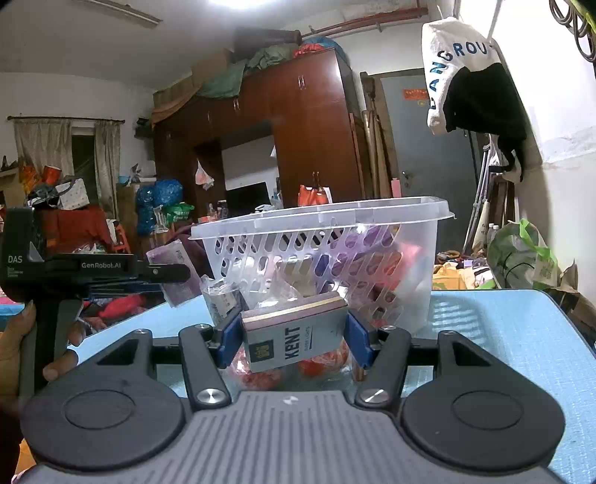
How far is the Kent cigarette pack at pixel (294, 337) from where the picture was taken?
Close to 123 mm.
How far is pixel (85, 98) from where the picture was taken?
Close to 2621 mm.
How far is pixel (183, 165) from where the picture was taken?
Close to 3202 mm.
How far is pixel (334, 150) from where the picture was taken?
Close to 2373 mm.
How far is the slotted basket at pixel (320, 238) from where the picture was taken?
Close to 250 mm.
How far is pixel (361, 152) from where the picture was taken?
Close to 2396 mm.
